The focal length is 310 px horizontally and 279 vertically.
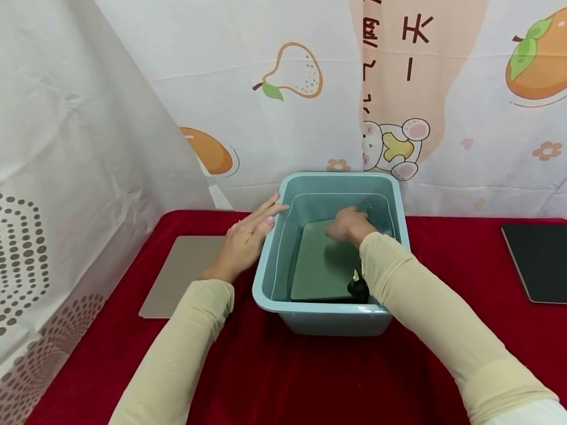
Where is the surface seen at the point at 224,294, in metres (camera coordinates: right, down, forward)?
(-0.085, 0.136, 0.488)

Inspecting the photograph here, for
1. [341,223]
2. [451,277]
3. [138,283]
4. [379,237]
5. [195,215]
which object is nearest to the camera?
[379,237]

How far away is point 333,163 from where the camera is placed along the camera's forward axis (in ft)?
2.015

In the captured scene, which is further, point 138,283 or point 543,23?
point 138,283

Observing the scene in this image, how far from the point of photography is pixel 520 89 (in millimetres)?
444

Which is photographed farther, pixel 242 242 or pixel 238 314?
pixel 238 314

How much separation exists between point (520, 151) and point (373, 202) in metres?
0.305

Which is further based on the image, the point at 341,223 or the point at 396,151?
the point at 396,151

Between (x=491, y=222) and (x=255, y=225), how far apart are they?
0.538m

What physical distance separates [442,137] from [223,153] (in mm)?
431

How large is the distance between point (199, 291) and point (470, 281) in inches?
19.54

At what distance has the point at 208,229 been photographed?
0.812 m

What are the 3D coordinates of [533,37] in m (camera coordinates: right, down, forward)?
(0.357, -0.282, 0.386)

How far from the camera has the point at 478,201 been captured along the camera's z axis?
0.639 m

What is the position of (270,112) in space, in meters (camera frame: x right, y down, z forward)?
(-0.022, -0.201, 0.568)

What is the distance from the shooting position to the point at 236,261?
0.525 meters

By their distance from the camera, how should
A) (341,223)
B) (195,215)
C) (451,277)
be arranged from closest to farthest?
1. (341,223)
2. (451,277)
3. (195,215)

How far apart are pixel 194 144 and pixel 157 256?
11.09 inches

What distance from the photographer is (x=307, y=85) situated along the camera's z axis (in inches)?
19.95

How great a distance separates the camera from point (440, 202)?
66.0 cm

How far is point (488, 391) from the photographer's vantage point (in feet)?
0.820

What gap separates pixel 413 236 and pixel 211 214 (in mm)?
512

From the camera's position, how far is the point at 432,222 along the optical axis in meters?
0.688
